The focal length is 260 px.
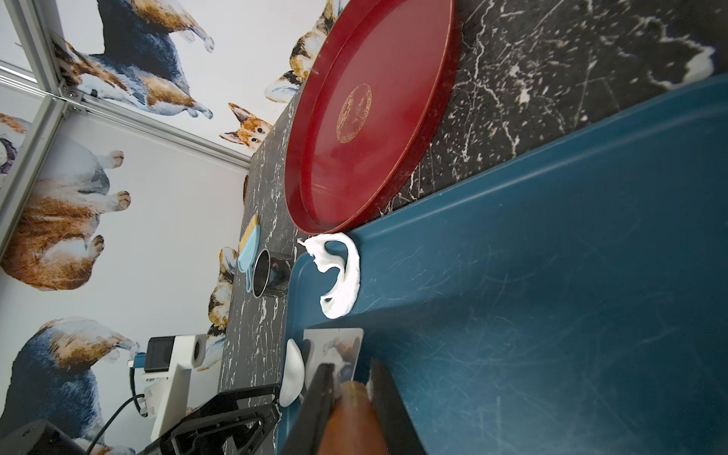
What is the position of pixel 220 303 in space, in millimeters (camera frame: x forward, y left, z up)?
(697, 363, -185)

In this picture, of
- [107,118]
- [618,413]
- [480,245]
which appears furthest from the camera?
[107,118]

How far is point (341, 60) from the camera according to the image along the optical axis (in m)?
0.397

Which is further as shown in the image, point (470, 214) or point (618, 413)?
point (470, 214)

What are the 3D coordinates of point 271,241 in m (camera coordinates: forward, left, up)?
(0.498, 0.160, -0.021)

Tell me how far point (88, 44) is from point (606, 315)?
84.0 centimetres

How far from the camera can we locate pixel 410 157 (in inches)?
8.34

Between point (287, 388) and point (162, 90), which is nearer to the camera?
point (287, 388)

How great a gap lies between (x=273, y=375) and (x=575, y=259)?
0.384 m

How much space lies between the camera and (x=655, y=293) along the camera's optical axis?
0.102m

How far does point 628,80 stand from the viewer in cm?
12.6

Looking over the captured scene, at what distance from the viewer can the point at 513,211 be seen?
0.498 ft

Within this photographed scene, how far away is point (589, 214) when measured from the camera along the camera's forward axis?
0.405 feet

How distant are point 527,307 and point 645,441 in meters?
0.056

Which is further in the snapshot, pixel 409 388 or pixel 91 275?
pixel 91 275

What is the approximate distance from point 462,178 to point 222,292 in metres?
0.709

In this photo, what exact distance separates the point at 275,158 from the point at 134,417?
60.4 cm

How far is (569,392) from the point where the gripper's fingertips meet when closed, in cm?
10.2

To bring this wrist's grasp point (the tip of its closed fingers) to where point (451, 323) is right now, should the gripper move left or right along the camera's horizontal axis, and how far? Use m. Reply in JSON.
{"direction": "right", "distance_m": 0.064}

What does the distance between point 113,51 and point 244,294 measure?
0.534 metres

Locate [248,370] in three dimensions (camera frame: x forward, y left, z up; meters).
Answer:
(0.452, 0.185, -0.232)

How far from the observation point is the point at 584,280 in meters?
0.120

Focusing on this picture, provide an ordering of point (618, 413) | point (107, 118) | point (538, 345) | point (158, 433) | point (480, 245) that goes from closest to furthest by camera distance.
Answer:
point (618, 413)
point (538, 345)
point (480, 245)
point (158, 433)
point (107, 118)

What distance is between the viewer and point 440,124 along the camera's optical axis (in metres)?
0.217

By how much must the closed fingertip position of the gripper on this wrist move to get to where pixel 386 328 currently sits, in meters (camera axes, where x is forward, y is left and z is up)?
(0.116, -0.027, -0.025)

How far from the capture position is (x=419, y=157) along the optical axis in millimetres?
222

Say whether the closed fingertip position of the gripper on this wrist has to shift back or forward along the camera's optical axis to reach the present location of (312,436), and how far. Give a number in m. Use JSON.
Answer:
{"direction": "back", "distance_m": 0.037}
